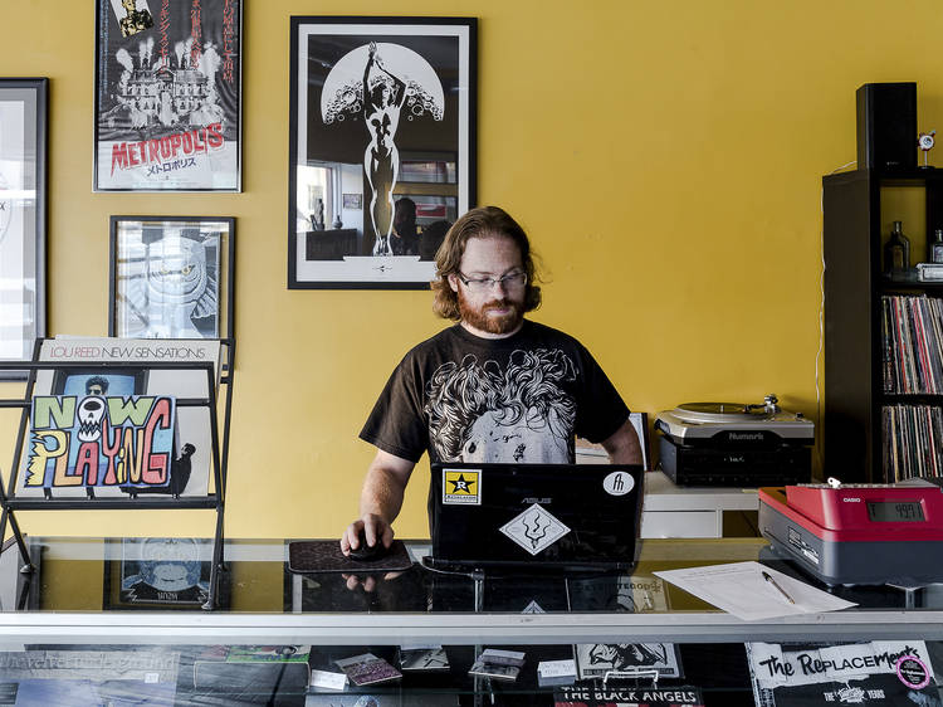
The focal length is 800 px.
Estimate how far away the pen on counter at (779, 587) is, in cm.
125.4
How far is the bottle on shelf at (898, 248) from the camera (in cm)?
302.5
